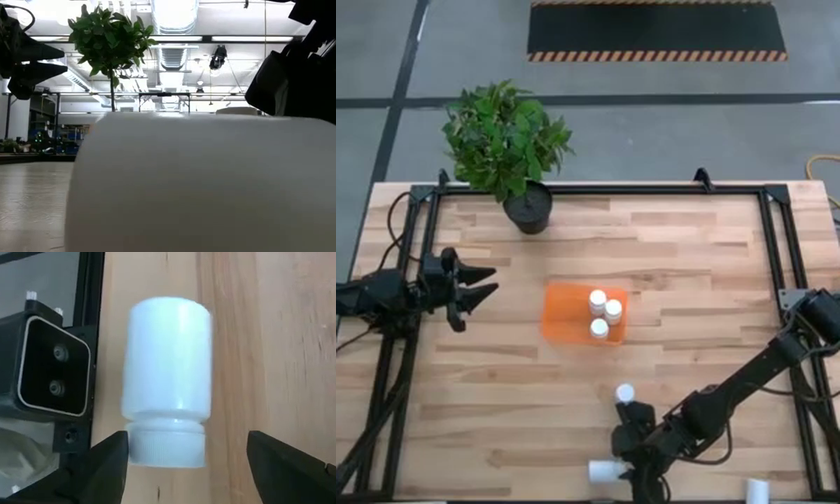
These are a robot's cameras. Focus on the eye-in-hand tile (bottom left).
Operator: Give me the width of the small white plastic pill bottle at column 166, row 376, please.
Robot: about 1.5 inches
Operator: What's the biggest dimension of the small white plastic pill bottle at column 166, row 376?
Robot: about 2.8 inches
